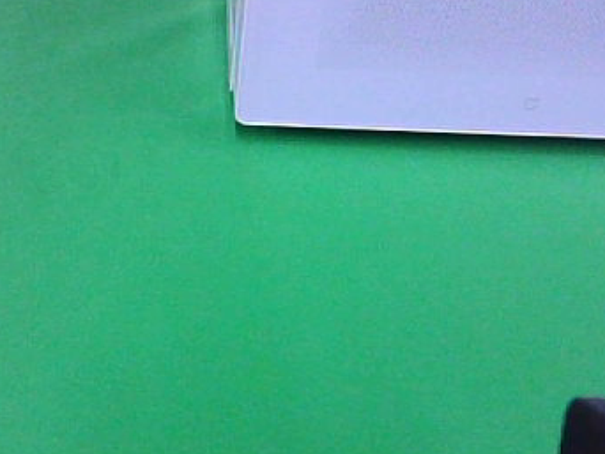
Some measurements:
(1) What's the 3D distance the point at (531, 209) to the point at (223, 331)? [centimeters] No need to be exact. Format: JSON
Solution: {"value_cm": 20}
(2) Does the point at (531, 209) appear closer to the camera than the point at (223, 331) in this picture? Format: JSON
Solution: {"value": false}
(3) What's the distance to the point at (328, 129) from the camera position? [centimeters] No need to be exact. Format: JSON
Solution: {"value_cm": 55}
